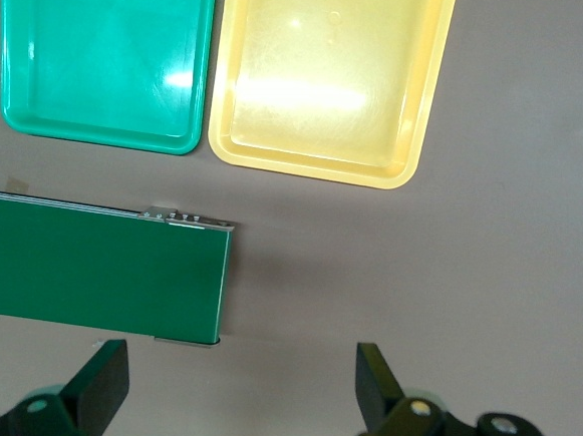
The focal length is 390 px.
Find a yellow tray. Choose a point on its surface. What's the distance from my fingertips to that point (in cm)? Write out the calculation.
Where the fingertips would meet: pixel (246, 352), depth ~ 16.4 cm
Yellow tray: pixel (334, 74), depth ~ 49.0 cm
Ahead = object depth - fingertip depth = 49.0 - 16.4 = 32.6 cm
Right of the fingertips ~ 9.0 cm
Down from the fingertips ~ -23.3 cm
Total distance = sqrt(ahead**2 + right**2 + down**2) = sqrt(32.6**2 + 9.0**2 + (-23.3)**2) = 41.1 cm
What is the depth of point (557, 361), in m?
0.566
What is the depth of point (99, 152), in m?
0.515
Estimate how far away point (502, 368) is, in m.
0.569
